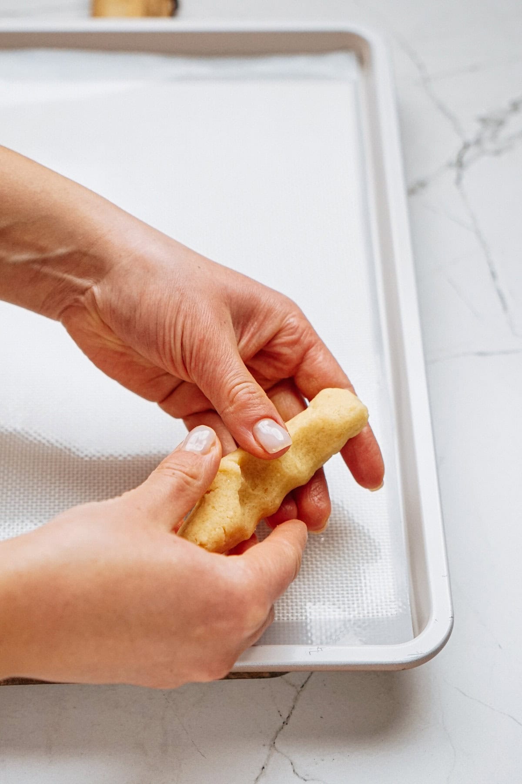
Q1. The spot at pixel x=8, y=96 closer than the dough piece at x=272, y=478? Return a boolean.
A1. False

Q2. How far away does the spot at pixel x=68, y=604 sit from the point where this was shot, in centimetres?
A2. Along the camera's viewing axis, the spot at pixel x=68, y=604 is 33.9cm out.

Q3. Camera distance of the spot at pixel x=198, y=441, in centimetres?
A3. The z-distance from the camera to the spot at pixel x=198, y=441 is 38.8cm.

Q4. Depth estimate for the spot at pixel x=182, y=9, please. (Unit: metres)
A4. Along the camera's viewing axis, the spot at pixel x=182, y=9 is 0.606m out.

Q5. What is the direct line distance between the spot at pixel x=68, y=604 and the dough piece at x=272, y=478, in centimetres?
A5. Measured in 3D, the distance from the spot at pixel x=68, y=604 to the dough piece at x=272, y=478 is 11.3cm.

